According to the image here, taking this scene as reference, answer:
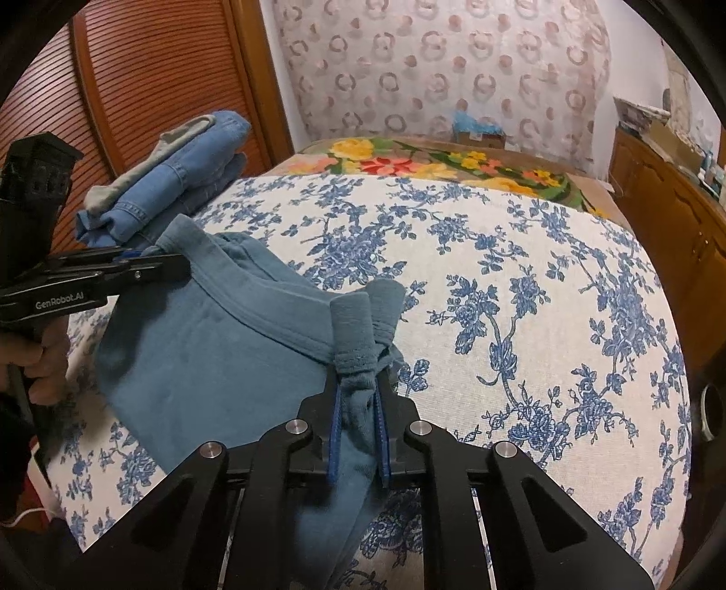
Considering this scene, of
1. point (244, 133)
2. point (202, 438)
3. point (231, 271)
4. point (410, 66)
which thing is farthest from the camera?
point (410, 66)

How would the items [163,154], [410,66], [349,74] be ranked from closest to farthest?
[163,154] < [410,66] < [349,74]

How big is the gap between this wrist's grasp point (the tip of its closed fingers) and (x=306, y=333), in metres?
0.035

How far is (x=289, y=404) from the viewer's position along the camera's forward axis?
5.06 inches

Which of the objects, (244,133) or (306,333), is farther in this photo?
(244,133)

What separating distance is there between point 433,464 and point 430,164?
111.2 cm

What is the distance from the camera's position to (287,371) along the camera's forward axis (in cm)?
13.8

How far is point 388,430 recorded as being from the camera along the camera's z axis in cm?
7.7

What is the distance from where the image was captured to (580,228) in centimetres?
19.7

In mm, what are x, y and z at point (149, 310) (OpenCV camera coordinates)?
(-142, 6, 155)

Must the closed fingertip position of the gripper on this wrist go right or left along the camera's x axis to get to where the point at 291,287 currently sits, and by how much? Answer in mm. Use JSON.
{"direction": "left", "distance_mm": 41}

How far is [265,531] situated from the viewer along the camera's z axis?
0.040 meters

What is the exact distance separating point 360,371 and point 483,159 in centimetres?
118.4

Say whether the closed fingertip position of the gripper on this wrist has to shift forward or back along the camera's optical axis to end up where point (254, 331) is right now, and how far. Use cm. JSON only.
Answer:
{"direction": "forward", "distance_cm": 2.4}

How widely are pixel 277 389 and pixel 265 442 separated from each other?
0.067 meters

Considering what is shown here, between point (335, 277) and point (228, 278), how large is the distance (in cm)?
7.5

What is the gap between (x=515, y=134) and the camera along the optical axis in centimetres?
138.3

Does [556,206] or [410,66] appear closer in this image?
[556,206]

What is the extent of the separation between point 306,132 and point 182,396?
7.723 feet

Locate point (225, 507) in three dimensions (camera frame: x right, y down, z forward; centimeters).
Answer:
(-3.4, 5.4, 5.2)

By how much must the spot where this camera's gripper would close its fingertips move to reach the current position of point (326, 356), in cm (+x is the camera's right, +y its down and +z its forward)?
(-1.5, -1.0, 0.5)

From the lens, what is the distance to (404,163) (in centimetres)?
100.9

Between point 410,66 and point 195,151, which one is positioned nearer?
point 195,151

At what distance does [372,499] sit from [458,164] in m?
1.122

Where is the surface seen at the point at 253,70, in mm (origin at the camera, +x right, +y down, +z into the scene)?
(-472, -1071, 904)

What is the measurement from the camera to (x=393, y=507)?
0.097 metres

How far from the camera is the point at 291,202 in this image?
0.291 m
